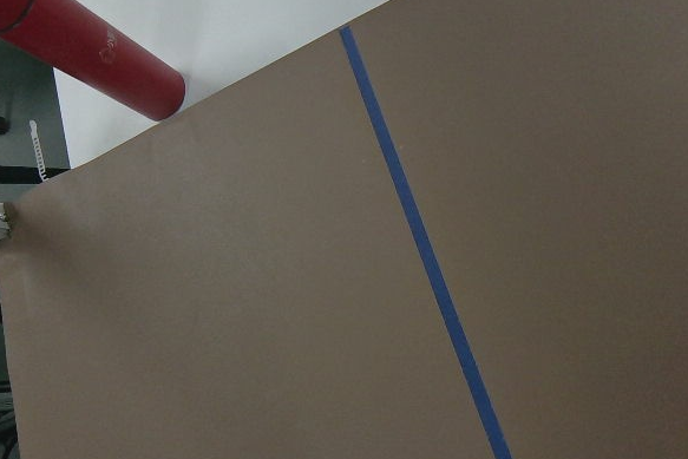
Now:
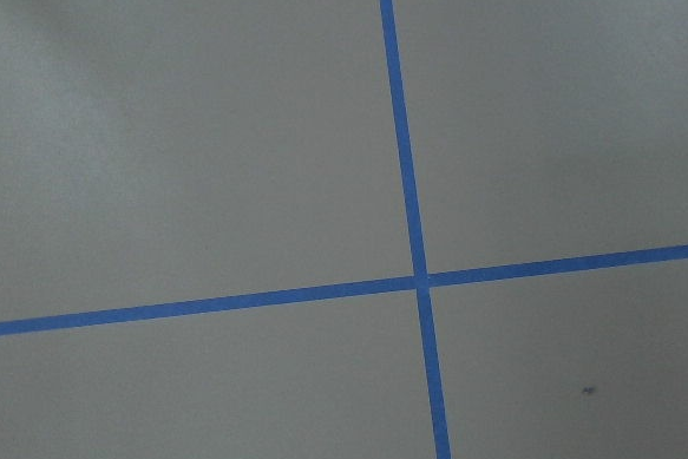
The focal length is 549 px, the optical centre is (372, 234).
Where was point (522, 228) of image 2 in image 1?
[643, 450]
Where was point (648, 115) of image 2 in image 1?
out of view
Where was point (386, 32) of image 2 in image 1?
[420, 244]
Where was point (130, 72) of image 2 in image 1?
[188, 352]
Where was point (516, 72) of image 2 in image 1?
[580, 252]
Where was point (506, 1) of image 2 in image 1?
[546, 170]
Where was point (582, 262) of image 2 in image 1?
out of view
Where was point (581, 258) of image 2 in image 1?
out of view
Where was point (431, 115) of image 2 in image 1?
[494, 328]
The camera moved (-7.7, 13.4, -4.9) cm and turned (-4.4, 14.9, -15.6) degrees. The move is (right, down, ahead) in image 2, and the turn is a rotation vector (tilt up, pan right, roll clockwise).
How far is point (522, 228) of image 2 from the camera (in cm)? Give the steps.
Same point in image 1: (643, 450)
Lens distortion: small
Without the rotation = (643, 450) rotated by (4.4, -14.9, 15.6) degrees = (425, 429)
Shift in y = 429 - 228 = 201 px
Pixels from centre = 429 - 234 = 195 px
Depth = (focal length · move down - pixels from centre · move ahead) / shift = (549 · 13.4 - 195 · (-4.9)) / 201 = (7356.6 - (-955.5)) / 201 = 8312.1 / 201 = 41.4 cm
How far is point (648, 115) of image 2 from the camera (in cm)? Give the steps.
Same point in image 1: out of view, so can't triangulate
Estimated depth ≈ 42.3 cm
